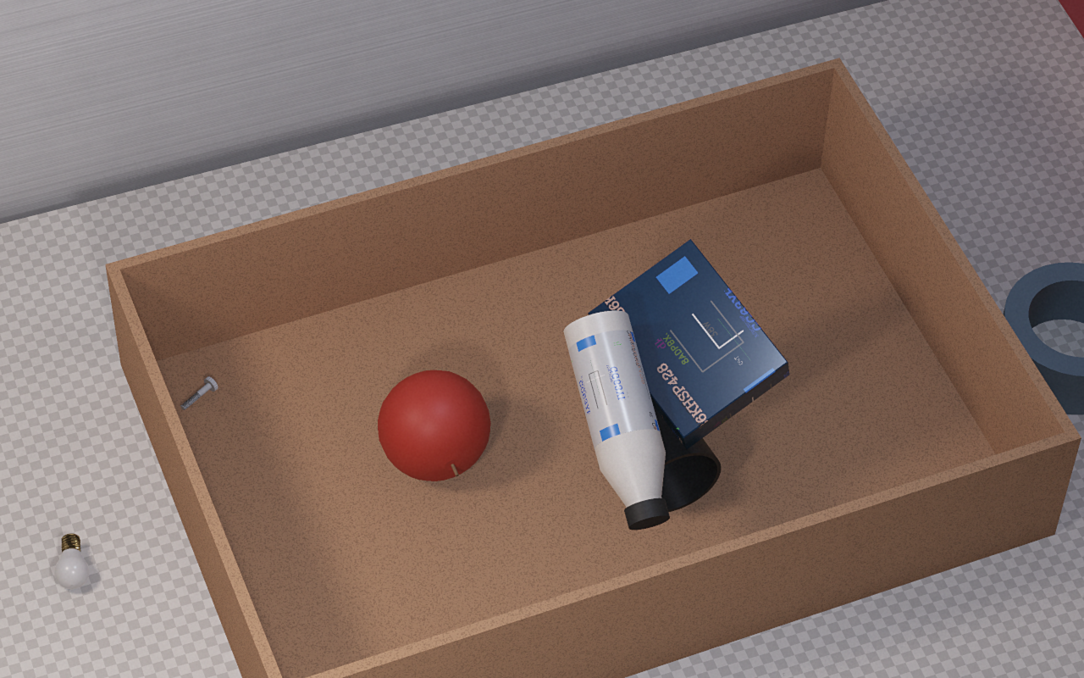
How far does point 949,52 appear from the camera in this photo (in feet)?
8.03

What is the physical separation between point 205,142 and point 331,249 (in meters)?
0.20

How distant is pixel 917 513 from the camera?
80.17 inches

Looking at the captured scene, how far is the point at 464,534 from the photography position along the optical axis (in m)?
2.12

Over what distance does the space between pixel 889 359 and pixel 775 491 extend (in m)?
0.16

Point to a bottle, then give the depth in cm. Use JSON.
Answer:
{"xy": [620, 414], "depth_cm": 202.5}

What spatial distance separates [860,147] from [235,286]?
500 mm

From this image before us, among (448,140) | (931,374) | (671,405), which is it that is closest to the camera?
(671,405)

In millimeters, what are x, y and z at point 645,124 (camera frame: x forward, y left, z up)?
(2231, -80, 166)

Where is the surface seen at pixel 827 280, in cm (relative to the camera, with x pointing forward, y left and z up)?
(228.4, -22.7, 4.7)

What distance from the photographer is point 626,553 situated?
2117mm

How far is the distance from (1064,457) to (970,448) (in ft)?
0.45

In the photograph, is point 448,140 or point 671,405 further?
point 448,140

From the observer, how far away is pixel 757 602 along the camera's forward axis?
2.05m

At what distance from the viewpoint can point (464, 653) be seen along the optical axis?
76.60 inches

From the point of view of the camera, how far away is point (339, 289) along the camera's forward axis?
224.0cm

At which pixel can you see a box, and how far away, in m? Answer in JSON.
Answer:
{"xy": [696, 343], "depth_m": 2.082}

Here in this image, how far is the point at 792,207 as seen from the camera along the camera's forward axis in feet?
7.65
